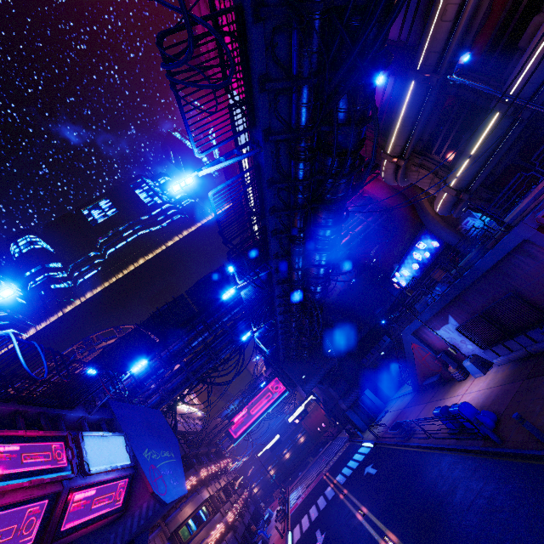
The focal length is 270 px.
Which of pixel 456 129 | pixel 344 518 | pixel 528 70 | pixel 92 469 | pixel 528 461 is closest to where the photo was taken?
pixel 528 461

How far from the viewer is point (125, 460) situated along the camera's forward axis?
12.7 metres

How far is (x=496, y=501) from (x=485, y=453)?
255 cm

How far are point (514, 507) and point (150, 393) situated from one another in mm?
24586

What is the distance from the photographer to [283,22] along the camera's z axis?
6957 mm

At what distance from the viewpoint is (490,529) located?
807 centimetres

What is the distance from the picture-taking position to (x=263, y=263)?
49.8 ft

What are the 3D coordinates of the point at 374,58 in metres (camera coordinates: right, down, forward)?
(2.79, -5.82, 7.41)

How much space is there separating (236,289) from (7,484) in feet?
70.4

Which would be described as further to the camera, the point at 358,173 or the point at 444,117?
the point at 358,173

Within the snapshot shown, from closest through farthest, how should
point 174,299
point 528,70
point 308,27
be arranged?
point 308,27 < point 528,70 < point 174,299

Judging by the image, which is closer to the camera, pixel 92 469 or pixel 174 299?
pixel 92 469

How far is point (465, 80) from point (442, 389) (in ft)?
65.0

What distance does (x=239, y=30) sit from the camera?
21.6ft

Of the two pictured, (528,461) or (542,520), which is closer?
(542,520)

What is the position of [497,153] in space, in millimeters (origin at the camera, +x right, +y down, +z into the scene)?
(12076, -6345, 14555)

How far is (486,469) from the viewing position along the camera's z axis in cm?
1018

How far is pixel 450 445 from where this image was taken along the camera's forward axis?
13.2 m

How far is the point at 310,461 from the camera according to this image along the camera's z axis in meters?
50.2

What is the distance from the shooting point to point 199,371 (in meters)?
24.4

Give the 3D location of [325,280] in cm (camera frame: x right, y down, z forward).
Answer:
(361, 54, 1817)

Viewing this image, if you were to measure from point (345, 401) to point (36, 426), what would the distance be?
30.4 metres

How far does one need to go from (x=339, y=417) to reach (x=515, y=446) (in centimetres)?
4698
